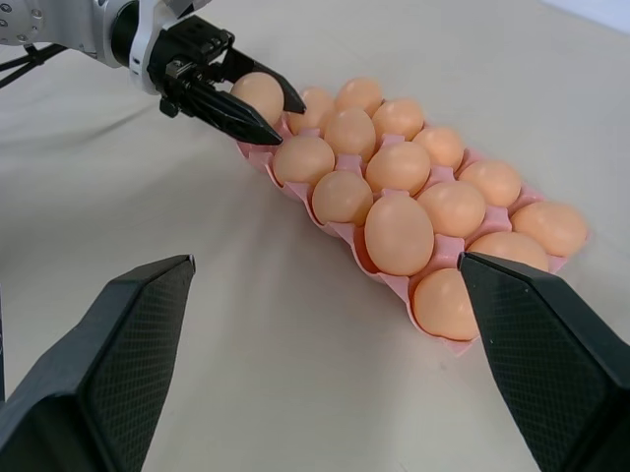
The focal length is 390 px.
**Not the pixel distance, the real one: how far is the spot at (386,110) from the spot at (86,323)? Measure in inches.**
11.7 in

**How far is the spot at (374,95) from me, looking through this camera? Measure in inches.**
13.4 in

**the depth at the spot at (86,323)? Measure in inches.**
2.5 in

